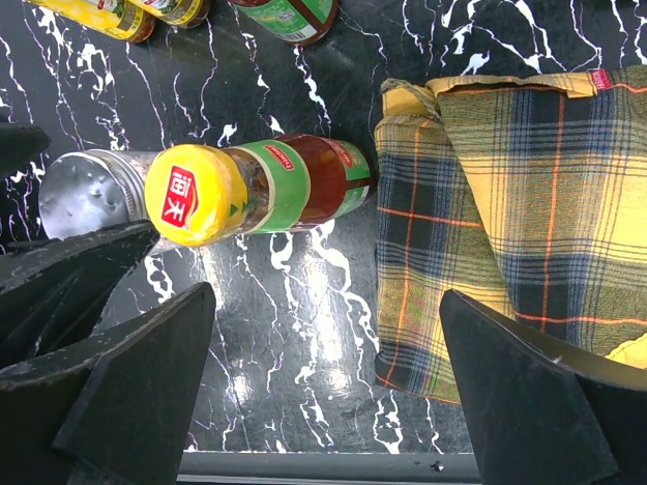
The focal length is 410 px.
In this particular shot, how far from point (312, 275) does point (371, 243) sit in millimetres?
56

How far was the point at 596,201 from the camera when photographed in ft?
0.72

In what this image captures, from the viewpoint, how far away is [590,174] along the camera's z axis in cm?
21.7

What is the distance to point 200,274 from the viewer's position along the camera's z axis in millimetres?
361

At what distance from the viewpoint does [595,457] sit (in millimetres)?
63

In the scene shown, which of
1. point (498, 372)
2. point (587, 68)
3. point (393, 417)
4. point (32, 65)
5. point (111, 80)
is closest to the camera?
point (498, 372)

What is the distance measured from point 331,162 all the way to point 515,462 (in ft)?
0.50

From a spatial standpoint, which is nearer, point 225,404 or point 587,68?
point 587,68

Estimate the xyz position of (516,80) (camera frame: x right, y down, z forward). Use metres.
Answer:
(0.108, -0.091, 0.224)

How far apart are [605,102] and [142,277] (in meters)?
0.38

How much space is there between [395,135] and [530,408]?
0.22 m

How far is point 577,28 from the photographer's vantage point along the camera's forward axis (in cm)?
24.3

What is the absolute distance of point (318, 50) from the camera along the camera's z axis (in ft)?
0.96

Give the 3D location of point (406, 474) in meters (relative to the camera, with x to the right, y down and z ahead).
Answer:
(0.072, 0.200, 0.346)

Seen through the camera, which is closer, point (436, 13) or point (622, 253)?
point (622, 253)

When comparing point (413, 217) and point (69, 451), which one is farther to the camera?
point (413, 217)

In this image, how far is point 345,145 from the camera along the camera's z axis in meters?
0.26

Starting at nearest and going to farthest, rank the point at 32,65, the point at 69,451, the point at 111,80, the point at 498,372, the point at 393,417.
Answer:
the point at 69,451 < the point at 498,372 < the point at 393,417 < the point at 111,80 < the point at 32,65

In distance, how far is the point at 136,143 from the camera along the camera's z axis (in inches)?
14.02

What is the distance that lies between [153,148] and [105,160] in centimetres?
17.3

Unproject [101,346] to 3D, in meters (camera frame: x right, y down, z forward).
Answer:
(-0.049, 0.023, 0.089)

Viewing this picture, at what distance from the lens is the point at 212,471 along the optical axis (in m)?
0.41

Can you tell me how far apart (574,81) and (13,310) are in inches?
10.94
